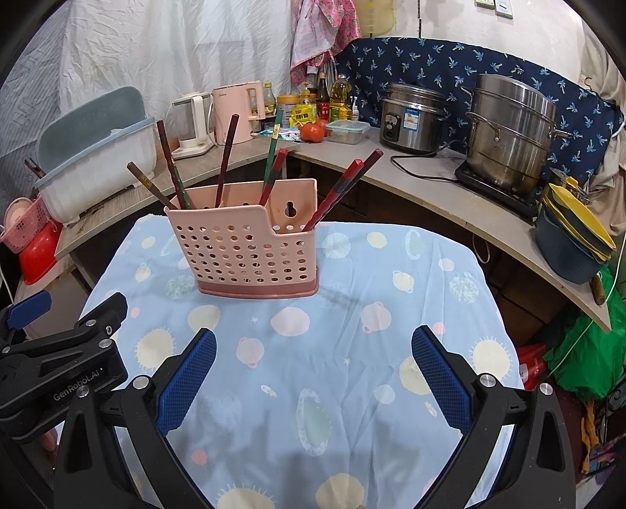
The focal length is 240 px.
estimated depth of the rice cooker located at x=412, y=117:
0.674 m
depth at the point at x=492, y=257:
0.513 m
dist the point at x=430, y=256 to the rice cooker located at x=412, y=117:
0.589 m
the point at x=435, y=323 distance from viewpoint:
0.288 m
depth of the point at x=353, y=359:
0.262 m
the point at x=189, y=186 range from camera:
0.560 m
